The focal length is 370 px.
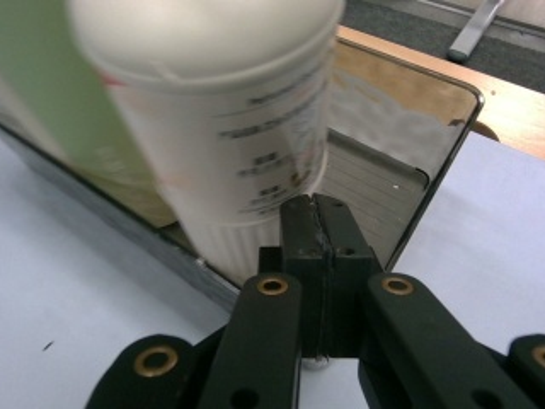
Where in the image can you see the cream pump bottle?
[212,120]

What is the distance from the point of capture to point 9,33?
0.118 meters

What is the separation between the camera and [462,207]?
0.237m

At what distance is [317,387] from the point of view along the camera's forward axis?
189 mm

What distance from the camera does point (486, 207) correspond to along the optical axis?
0.236 m

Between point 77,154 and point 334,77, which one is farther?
point 334,77

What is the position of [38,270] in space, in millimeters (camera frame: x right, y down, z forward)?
(-146, 41, 232)

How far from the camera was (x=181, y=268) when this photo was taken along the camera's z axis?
0.190 meters

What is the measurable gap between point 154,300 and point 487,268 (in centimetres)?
19.7

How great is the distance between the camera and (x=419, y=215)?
0.154m

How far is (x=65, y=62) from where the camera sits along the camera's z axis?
0.131 m

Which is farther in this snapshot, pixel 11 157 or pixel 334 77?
pixel 11 157

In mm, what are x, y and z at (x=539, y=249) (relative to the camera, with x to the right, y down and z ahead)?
(161, 27, 220)

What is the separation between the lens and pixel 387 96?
0.224 m

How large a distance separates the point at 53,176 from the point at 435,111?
0.228m

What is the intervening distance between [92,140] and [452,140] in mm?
188

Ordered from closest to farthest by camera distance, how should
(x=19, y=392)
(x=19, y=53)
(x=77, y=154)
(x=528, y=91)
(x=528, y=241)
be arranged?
(x=19, y=53) → (x=77, y=154) → (x=19, y=392) → (x=528, y=241) → (x=528, y=91)

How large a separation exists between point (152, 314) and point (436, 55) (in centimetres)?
136.0
